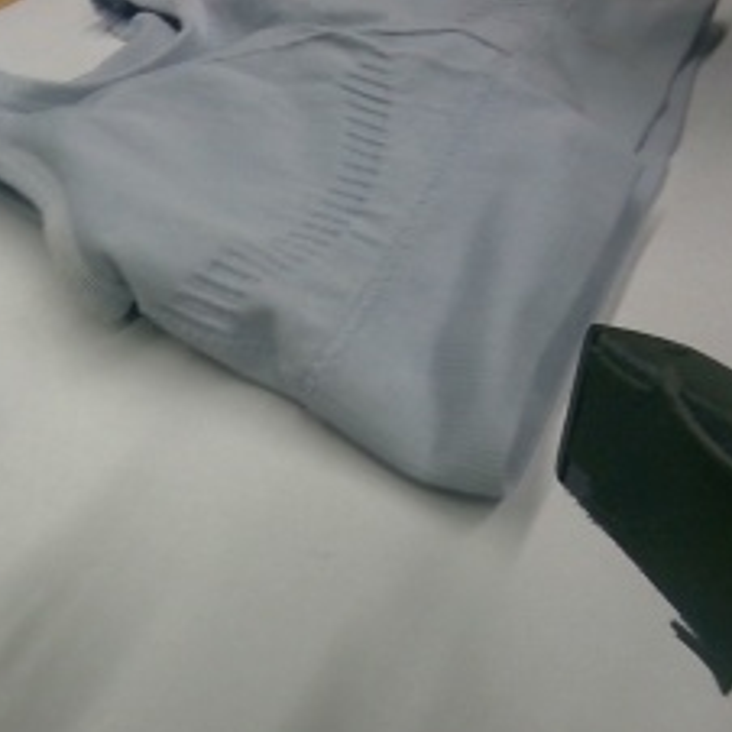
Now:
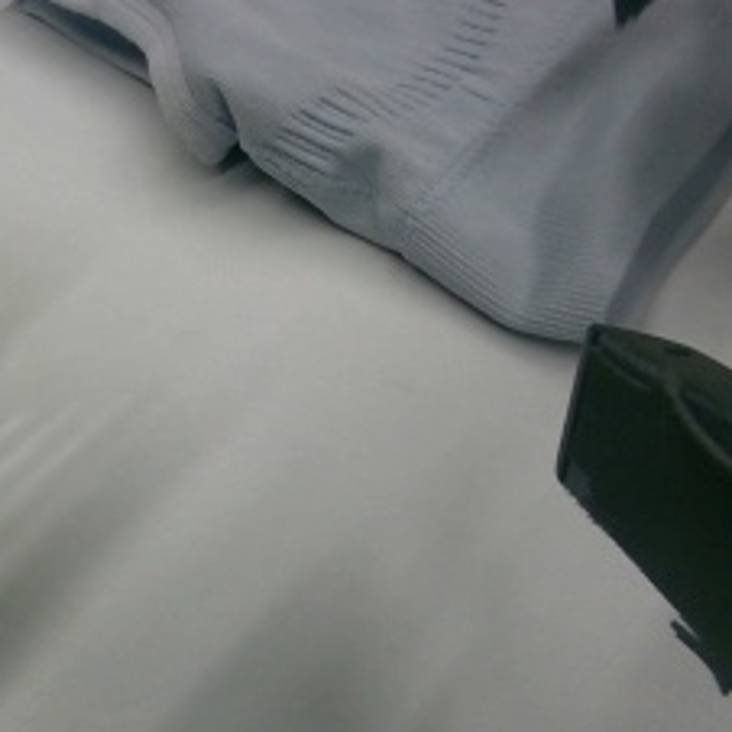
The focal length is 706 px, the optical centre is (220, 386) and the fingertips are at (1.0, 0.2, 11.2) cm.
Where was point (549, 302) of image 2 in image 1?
[451, 458]
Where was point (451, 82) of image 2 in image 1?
[340, 228]
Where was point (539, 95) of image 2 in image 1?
[424, 236]
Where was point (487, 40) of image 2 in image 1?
[370, 182]
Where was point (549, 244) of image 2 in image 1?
[446, 393]
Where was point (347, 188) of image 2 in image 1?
[247, 345]
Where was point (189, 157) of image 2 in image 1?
[91, 314]
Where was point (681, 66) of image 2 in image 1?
[550, 201]
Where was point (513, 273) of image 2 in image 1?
[415, 427]
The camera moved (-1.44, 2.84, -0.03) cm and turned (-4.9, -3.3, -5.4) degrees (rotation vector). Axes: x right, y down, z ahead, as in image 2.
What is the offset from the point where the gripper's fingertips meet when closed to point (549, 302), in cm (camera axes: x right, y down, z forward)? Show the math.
In image 1: (451, 458)
Lens distortion: small
With the camera's turn undone = (451, 458) rotated by (4.9, 3.3, 5.4) degrees = (490, 422)
Disparity in y = 422 − 302 = 120 px
Pixels from centre = 422 − 386 = 36 px
Depth = (focal length × move down − pixels from centre × move ahead) / disparity = (706 × 2.84 − 36 × (-0.03)) / 120 = (2005.04 − (-1.08)) / 120 = 2006.12 / 120 = 16.7 cm
Right of the camera = (x − centre x) × depth / focal length = (549 − 220) × 16.7 / 706 = 7.8 cm
Down from the camera = (y − centre y) × depth / focal length = (302 − 386) × 16.7 / 706 = -2.0 cm
Offset = (right, down, depth) − fingertips = (7.8, -2.0, 16.7) − (1.0, 0.2, 11.2) = (6.8, -2.2, 5.5) cm
Would closing now pinch that exact spot? no
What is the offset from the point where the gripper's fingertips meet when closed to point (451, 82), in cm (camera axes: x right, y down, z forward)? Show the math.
In image 1: (340, 228)
Lens distortion: small
With the camera's turn undone = (340, 228) rotated by (4.9, 3.3, 5.4) degrees = (403, 175)
Disparity in y = 175 − 82 = 93 px
Pixels from centre = 175 − 386 = -211 px
Depth = (focal length × move down − pixels from centre × move ahead) / disparity = (706 × 2.84 − (-211) × (-0.03)) / 93 = (2005.04 − 6.33) / 93 = 1998.71 / 93 = 21.5 cm
Right of the camera = (x − centre x) × depth / focal length = (451 − 220) × 21.5 / 706 = 7.0 cm
Down from the camera = (y − centre y) × depth / focal length = (82 − 386) × 21.5 / 706 = -9.3 cm
Offset = (right, down, depth) − fingertips = (7.0, -9.3, 21.5) − (1.0, 0.2, 11.2) = (6.0, -9.5, 10.3) cm
Would closing now pinch that exact spot? no
